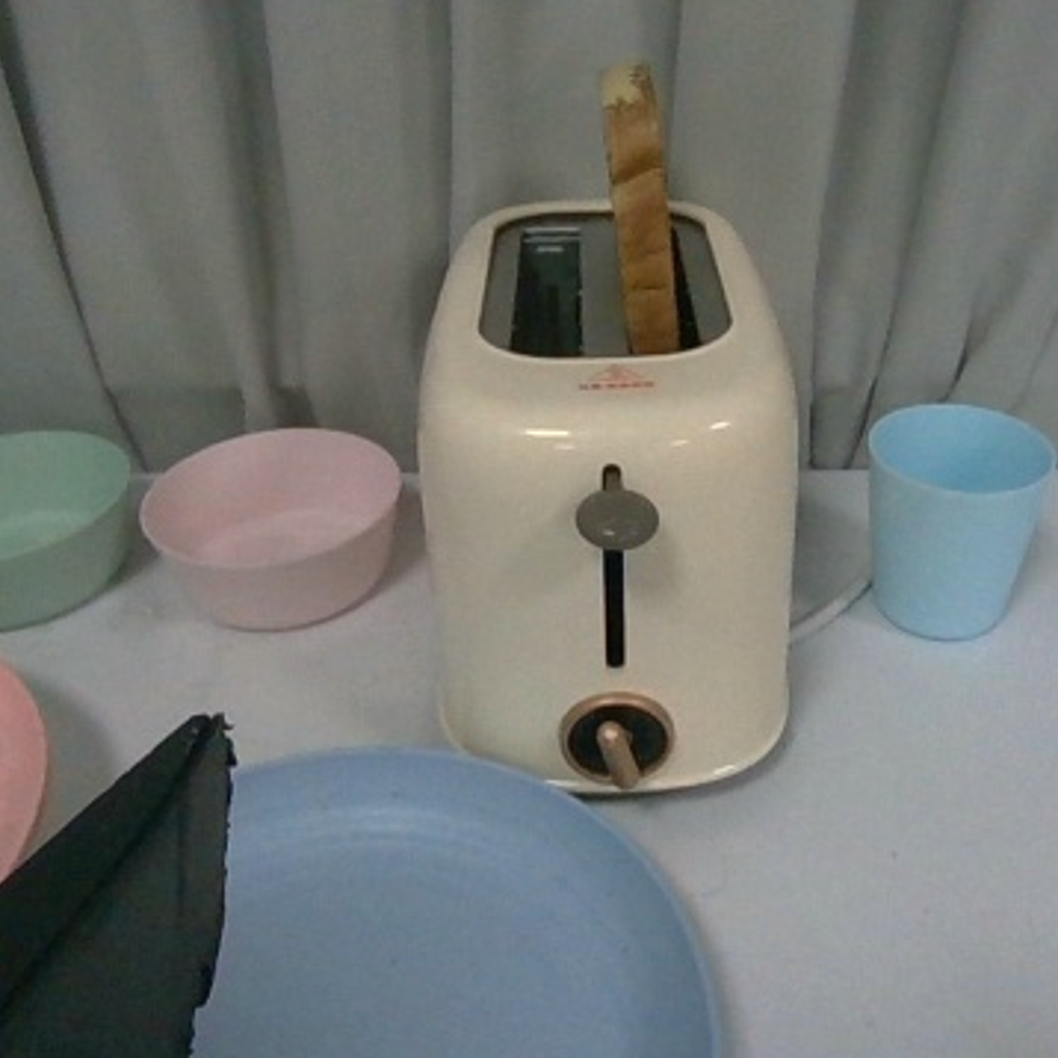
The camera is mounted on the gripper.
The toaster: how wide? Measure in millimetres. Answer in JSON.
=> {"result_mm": 120}
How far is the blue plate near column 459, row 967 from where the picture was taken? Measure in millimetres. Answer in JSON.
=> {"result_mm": 366}
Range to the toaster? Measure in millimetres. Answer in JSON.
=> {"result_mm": 344}
